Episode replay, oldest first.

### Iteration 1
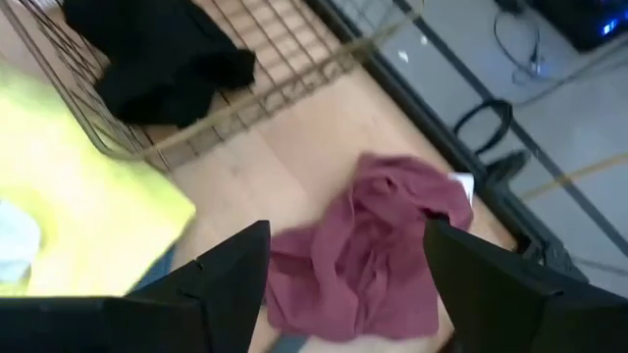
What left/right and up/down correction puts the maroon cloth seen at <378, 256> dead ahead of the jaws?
right: 4.7 centimeters / down: 11.6 centimeters
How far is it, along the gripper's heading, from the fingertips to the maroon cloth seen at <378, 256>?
15.4 centimeters

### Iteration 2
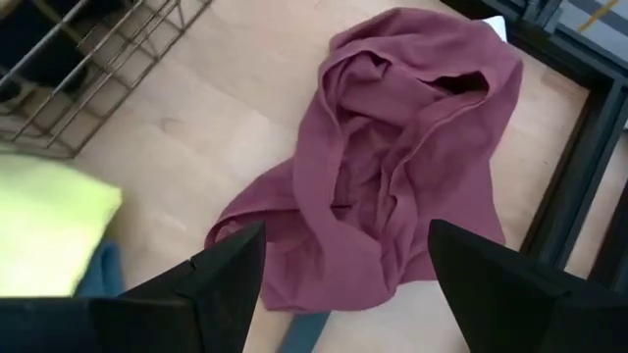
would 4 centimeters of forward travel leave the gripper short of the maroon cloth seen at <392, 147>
yes
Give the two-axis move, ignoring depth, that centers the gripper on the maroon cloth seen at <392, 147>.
right: 3.9 centimeters / up: 0.3 centimeters
